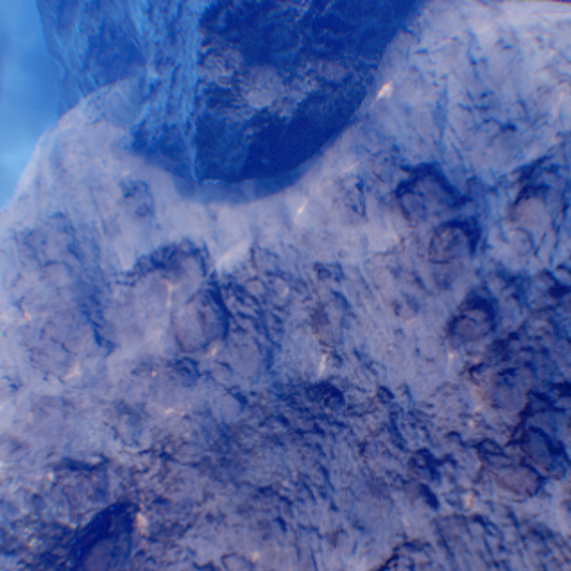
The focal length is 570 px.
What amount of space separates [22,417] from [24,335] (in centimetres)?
109

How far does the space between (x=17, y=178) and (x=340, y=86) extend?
8390mm

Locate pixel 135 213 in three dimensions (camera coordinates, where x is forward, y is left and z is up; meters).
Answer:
(7.33, 1.73, 0.76)

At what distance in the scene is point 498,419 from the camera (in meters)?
4.69

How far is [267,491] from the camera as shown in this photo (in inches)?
214

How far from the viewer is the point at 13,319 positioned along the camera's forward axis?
6781mm

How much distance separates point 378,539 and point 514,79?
4.45 meters

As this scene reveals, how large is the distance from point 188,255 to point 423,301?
2.67 m

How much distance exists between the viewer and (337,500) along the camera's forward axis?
515 cm

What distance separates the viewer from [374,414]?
5.25 metres

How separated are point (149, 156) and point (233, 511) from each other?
4591mm

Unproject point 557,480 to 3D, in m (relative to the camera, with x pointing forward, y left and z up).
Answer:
(4.32, -2.26, -1.61)

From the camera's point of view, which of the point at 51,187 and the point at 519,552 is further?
the point at 51,187

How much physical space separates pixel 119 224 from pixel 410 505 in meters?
4.77

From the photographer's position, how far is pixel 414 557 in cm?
463

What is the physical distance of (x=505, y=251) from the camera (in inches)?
201

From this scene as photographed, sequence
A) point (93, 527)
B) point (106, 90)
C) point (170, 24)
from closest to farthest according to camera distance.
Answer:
point (93, 527), point (170, 24), point (106, 90)

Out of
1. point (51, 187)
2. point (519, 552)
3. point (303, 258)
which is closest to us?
point (519, 552)

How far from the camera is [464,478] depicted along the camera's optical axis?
4.70 meters

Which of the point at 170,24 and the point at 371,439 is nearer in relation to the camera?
the point at 371,439

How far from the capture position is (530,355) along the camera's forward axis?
467cm

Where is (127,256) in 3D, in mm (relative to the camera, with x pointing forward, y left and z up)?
(6967, 1753, 250)

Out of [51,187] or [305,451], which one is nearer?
[305,451]
